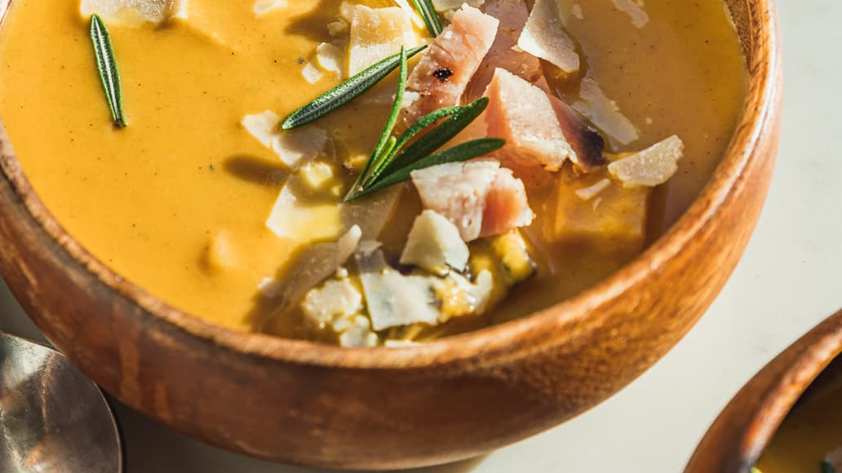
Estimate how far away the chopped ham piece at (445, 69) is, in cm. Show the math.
Edge pixels: (474, 8), (414, 120)
Physical size ~ 2.8 cm
Size in pixels = sqrt((474 - 414)**2 + (120 - 8)**2) = 127 px
Focal length ~ 2810 px
Depth = focal length * physical size / size in pixels = 2810 * 2.8 / 127 = 62.0 cm
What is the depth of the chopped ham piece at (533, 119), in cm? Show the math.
Edge pixels: (496, 68), (557, 170)
Physical size ~ 2.6 cm
Size in pixels = sqrt((557 - 496)**2 + (170 - 68)**2) = 119 px
Depth = focal length * physical size / size in pixels = 2810 * 2.6 / 119 = 61.4 cm
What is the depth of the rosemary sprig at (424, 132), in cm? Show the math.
Edge pixels: (404, 55), (345, 201)
Physical size ~ 3.4 cm
Size in pixels = sqrt((404 - 345)**2 + (201 - 55)**2) = 157 px
Depth = focal length * physical size / size in pixels = 2810 * 3.4 / 157 = 60.9 cm
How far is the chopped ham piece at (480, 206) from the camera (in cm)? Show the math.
Edge pixels: (422, 206), (521, 181)
Physical size ~ 2.2 cm
Size in pixels = sqrt((521 - 422)**2 + (206 - 181)**2) = 102 px
Depth = focal length * physical size / size in pixels = 2810 * 2.2 / 102 = 60.6 cm
